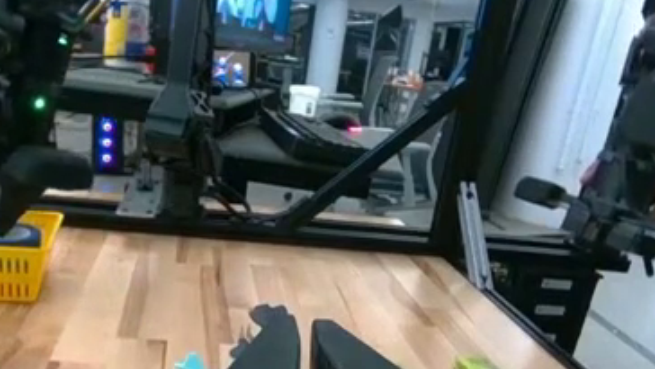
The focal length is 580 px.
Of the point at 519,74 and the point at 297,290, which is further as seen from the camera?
the point at 519,74

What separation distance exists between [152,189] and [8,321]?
408mm

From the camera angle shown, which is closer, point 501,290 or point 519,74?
point 501,290

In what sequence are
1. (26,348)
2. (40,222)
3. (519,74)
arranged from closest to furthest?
(26,348)
(40,222)
(519,74)

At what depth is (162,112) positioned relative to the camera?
2.411ft

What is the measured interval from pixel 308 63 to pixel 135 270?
3770 millimetres

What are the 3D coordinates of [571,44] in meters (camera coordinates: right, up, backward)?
(1.479, 0.852, -3.906)

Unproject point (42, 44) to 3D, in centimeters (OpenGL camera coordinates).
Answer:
(-24.1, 11.9, -47.6)

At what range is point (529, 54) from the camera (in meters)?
3.935

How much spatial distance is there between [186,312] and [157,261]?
0.163 metres

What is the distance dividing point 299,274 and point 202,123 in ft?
0.790

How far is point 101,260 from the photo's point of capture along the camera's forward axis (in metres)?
0.730

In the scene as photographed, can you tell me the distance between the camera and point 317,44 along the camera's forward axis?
4346 millimetres

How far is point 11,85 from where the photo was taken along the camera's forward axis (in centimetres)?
46.7

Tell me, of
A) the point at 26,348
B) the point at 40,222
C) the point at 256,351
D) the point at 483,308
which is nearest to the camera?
the point at 256,351

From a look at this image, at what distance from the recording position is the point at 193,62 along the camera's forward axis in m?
0.729

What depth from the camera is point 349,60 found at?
4374 millimetres

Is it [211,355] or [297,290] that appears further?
[297,290]

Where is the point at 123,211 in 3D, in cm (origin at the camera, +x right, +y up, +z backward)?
(-31.0, -4.0, -85.2)

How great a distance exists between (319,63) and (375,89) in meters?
0.448

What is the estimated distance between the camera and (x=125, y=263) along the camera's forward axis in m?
0.730

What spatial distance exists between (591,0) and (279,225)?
353.0 centimetres

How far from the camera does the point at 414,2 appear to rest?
4.415m
